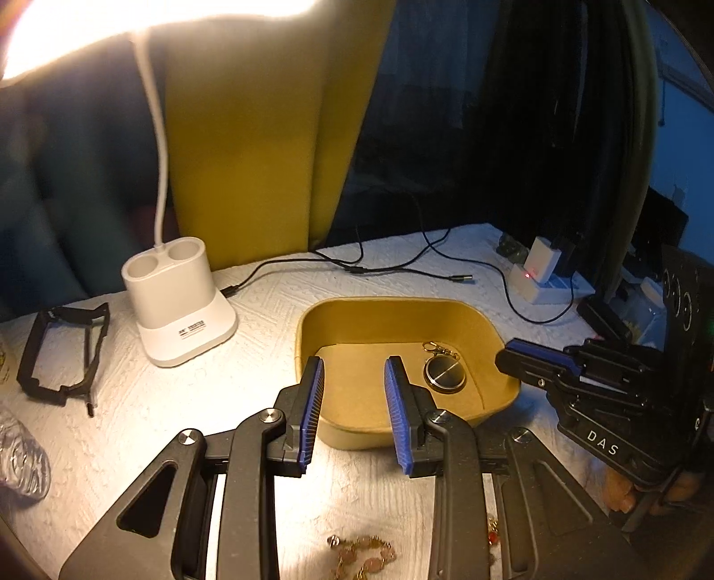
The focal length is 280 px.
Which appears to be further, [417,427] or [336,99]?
[336,99]

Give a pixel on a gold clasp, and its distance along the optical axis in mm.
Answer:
(440, 349), 252 mm

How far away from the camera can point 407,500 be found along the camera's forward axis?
146mm

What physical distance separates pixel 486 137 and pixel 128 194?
75.7 centimetres

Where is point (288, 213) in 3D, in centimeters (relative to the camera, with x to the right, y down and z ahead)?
(-8.0, -9.6, 32.0)

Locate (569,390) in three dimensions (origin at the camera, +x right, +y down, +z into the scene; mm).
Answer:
(118, 54, 109)

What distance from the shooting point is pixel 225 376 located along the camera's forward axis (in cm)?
20.9

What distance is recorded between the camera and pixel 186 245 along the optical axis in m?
0.236

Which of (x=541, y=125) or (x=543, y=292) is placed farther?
(x=541, y=125)

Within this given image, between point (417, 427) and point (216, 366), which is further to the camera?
point (216, 366)

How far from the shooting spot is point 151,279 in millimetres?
194

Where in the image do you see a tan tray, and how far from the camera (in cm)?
[308, 330], 20.8 cm

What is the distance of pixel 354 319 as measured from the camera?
0.232 metres

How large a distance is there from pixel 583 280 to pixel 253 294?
1.820ft

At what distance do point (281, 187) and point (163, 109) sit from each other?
6.71 inches

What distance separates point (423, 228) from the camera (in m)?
0.469

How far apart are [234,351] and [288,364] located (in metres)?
0.053

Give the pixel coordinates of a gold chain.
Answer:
(362,551)

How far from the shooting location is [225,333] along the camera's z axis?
0.772 ft

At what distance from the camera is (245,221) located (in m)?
0.299
